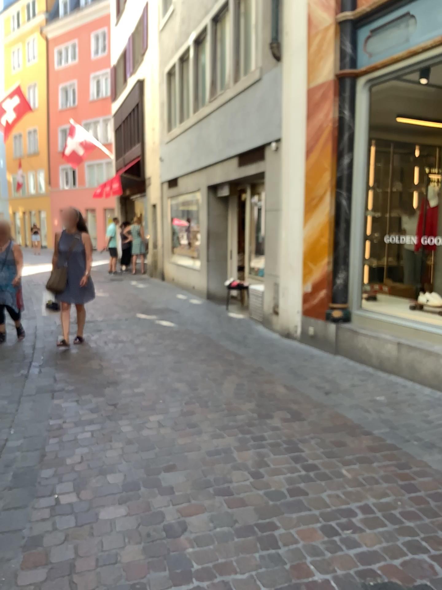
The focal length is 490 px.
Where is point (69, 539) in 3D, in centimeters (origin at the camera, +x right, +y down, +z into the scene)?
(-69, 111, 222)

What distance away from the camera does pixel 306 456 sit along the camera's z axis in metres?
3.02

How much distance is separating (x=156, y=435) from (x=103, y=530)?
1039 millimetres

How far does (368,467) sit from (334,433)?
0.51 metres

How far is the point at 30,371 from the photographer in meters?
4.86

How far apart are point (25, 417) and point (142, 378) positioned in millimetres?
1169

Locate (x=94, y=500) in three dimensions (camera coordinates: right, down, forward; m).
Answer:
(-0.65, 1.06, 2.53)

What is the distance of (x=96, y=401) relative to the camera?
13.0ft

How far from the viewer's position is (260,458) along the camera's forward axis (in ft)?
9.76

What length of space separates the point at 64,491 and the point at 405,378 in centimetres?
328

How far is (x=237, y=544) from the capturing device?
7.11 ft

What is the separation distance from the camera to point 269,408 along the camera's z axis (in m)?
3.86

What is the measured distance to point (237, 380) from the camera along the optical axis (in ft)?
15.0

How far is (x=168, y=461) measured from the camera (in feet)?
9.65

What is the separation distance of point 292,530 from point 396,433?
57.0 inches

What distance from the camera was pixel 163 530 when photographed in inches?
89.4

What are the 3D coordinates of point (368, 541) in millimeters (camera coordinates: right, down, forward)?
(650, 1102, 2197)
